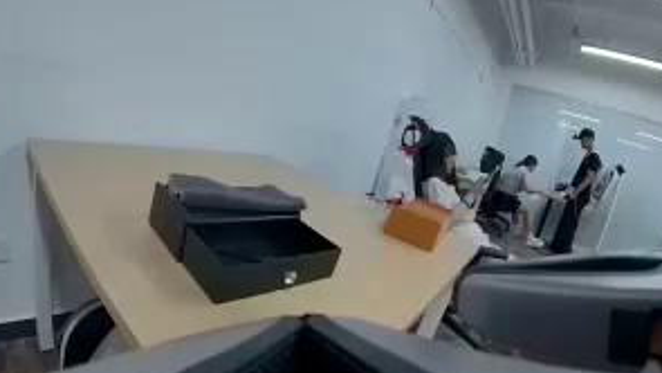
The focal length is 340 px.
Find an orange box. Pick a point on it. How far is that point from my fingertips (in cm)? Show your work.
Where the fingertips would meet: at (318, 311), depth ≈ 11.0 cm
Orange box: at (418, 225), depth ≈ 81.2 cm
Forward = object depth - fingertip depth = 81.2 - 11.0 = 70.2 cm
Right of the fingertips ≈ 30.1 cm
Down from the fingertips ≈ 12.2 cm
Straight-line distance = √(forward² + right² + down²) = √(70.2² + 30.1² + 12.2²) = 77.3 cm
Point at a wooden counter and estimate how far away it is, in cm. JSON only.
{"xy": [104, 221], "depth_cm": 54.0}
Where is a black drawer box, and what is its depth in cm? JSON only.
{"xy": [241, 234], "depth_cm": 57.7}
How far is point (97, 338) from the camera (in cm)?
77.7
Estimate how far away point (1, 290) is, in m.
0.862
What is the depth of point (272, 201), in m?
0.629
